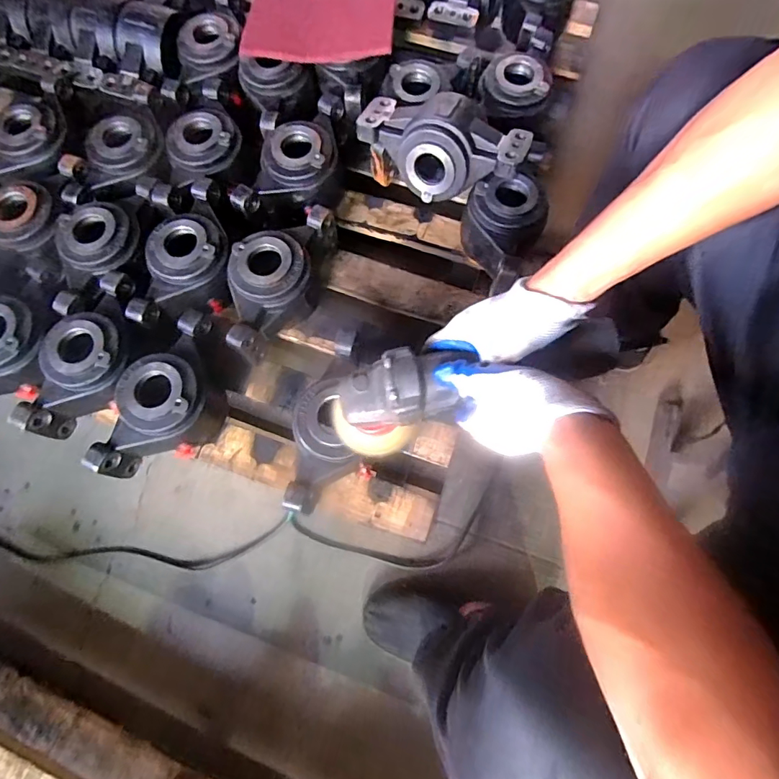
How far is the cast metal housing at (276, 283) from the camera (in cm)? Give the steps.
Opposite edges: (321, 207), (250, 360)
Physical size ≈ 23.5 cm
Size in pixels = sqrt((321 - 250)^2 + (360 - 207)^2) = 169 px
Focal length ≈ 470 px
Depth = focal length * physical size / size in pixels = 470 * 23.5 / 169 = 65.4 cm
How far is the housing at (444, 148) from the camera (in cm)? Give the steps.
Opposite edges: (371, 152), (533, 141)
Physical size ≈ 22.6 cm
Size in pixels = sqrt((533 - 371)^2 + (152 - 141)^2) = 162 px
Depth = focal length * physical size / size in pixels = 470 * 22.6 / 162 = 65.6 cm
